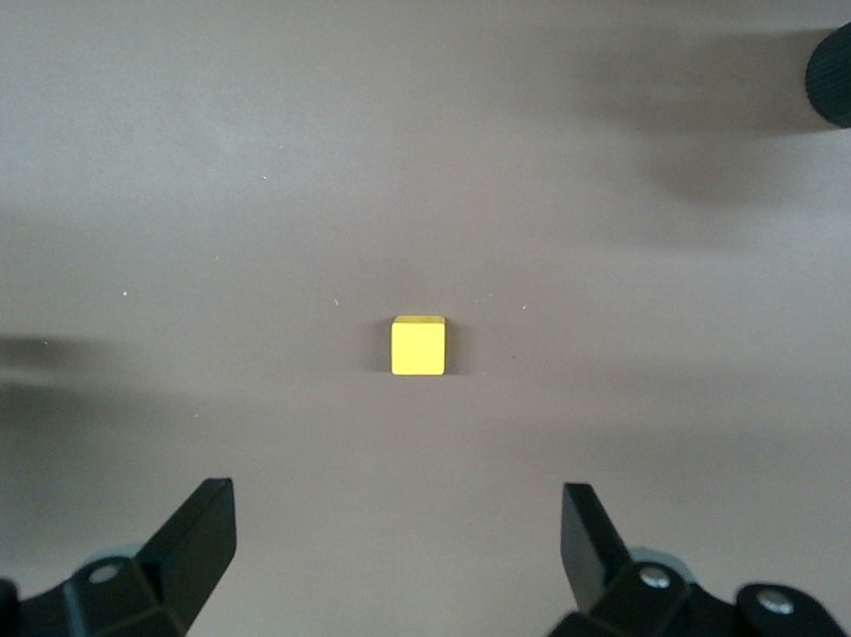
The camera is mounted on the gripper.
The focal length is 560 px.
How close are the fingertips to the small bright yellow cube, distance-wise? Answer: 36.5cm
